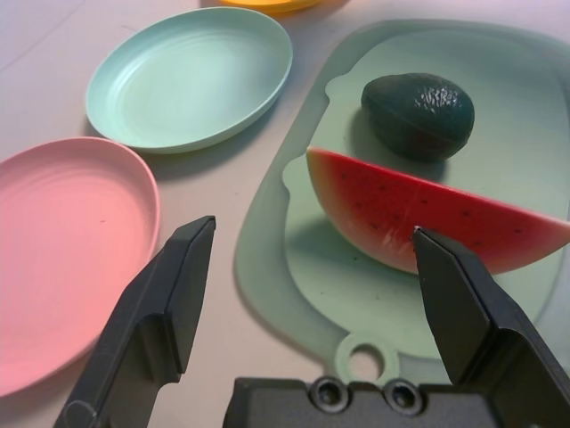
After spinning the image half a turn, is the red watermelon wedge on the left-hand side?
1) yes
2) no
1
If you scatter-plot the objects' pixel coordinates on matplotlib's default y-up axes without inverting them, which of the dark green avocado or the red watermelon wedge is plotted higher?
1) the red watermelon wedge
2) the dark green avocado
1
